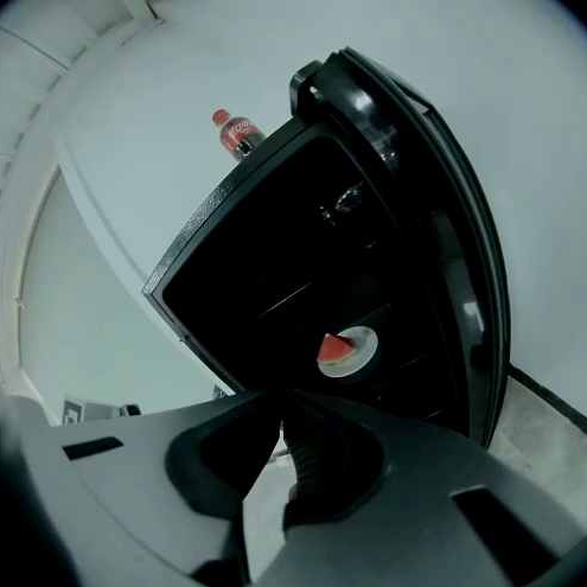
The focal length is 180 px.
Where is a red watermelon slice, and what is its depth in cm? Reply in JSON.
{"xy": [337, 349], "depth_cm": 38.9}
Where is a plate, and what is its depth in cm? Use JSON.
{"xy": [363, 338], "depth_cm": 39.6}
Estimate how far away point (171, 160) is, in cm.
45.3
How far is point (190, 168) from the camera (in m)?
0.462
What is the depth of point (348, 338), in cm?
41.5
